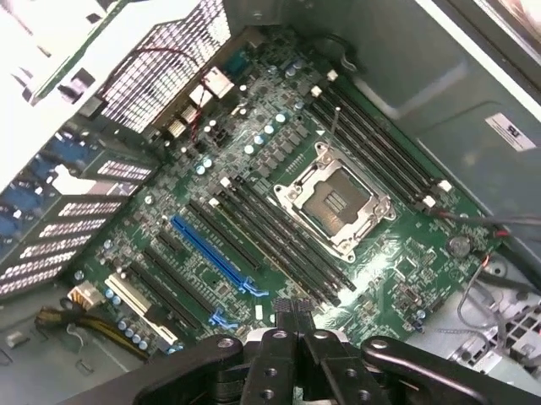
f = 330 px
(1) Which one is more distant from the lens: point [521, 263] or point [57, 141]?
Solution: It would be point [521, 263].
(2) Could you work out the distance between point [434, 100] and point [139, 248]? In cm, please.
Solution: Somewhere around 28.4 centimeters.
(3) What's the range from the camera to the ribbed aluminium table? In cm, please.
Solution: I can't find the ribbed aluminium table in this picture.
